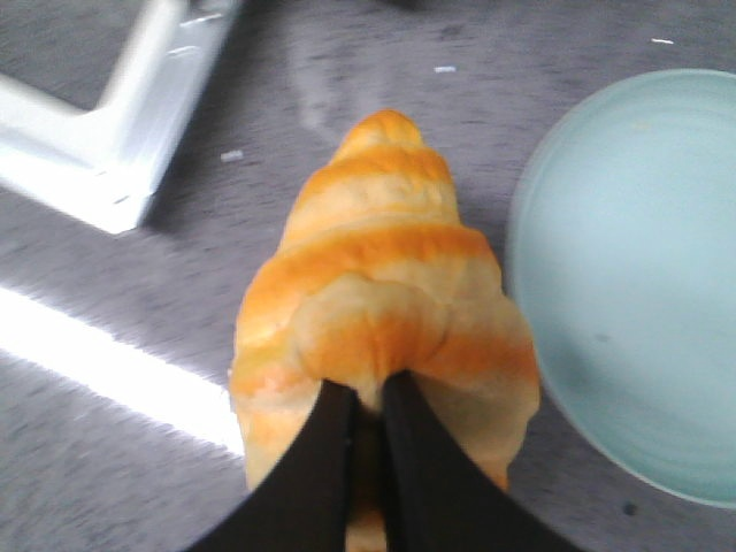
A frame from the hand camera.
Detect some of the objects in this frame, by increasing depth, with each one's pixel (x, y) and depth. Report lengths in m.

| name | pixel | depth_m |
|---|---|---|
| silver metal frame | [104, 166] | 0.230 |
| light green plate | [622, 247] | 0.281 |

